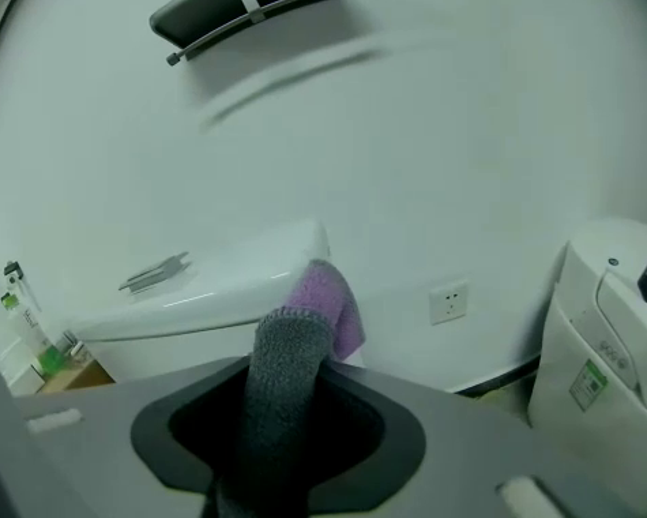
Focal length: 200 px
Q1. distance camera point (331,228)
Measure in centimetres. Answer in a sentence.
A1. I'd estimate 35.6 cm.

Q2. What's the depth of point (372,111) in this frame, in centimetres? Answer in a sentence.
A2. I'd say 28.3 cm.

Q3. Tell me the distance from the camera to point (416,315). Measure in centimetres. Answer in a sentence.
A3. It's about 42.8 cm away.

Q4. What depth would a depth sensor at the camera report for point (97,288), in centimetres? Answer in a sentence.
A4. It's 41.3 cm away.

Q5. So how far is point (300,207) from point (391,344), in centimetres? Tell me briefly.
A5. approx 36.6 cm

